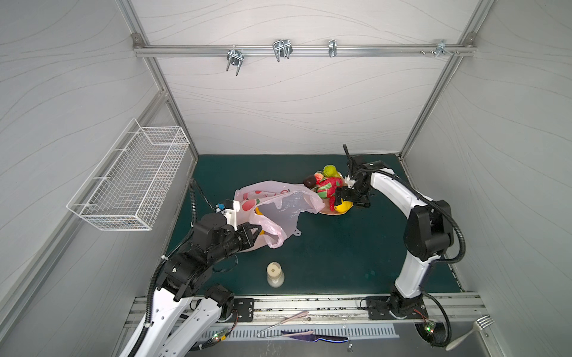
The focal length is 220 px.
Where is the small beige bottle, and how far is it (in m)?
(276, 277), 0.737 m
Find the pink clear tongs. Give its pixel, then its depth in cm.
(294, 316), 73.3 cm
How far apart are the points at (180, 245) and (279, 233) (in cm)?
28.5
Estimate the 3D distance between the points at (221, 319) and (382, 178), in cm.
67.4
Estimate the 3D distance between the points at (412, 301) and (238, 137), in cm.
101.3
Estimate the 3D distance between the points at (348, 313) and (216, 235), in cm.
56.2
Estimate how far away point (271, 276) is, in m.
0.729
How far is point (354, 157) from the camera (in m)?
0.782
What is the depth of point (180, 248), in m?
0.493
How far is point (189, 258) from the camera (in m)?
0.471
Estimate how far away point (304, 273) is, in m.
0.826
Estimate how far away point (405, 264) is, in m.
0.613
